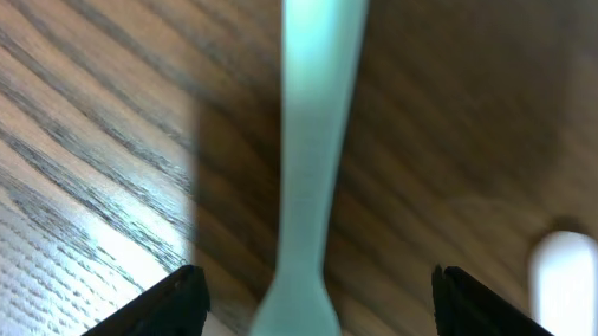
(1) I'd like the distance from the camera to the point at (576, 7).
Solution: 111 mm
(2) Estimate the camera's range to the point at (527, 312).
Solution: 128 mm
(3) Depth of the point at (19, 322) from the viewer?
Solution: 113 mm
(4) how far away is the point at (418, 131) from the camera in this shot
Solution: 114 mm
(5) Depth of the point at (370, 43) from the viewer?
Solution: 108 mm
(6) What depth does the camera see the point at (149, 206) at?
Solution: 110 mm
